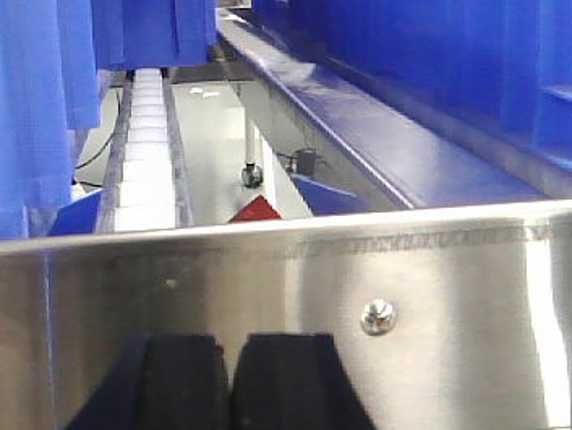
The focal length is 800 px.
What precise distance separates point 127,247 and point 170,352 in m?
0.106

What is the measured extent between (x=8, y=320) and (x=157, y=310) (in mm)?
38

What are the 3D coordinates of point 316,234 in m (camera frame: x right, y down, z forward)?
(0.008, 0.005, 0.216)

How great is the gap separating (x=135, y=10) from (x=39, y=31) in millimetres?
427

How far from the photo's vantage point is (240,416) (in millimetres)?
92

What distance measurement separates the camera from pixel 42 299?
0.668ft

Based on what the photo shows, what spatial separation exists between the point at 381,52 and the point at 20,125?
31.9 cm

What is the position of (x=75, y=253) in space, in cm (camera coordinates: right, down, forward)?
(-5.4, 1.0, 20.2)

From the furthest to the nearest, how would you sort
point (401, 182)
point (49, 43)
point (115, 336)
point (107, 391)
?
point (401, 182) → point (49, 43) → point (115, 336) → point (107, 391)

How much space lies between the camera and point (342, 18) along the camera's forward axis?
58.8 cm

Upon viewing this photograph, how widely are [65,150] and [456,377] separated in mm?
144

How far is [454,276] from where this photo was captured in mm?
223

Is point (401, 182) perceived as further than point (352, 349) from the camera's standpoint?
Yes

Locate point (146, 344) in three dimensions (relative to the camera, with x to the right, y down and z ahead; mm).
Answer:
(-18, 17, 106)

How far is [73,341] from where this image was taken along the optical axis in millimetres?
209

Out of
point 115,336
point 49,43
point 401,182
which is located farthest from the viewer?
point 401,182

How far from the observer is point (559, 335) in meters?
0.233

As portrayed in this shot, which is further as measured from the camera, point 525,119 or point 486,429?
point 525,119

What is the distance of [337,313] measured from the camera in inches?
8.58

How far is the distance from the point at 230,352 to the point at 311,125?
0.231 m

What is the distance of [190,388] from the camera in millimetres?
96

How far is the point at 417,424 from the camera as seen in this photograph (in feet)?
0.765

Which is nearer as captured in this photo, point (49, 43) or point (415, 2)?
point (49, 43)
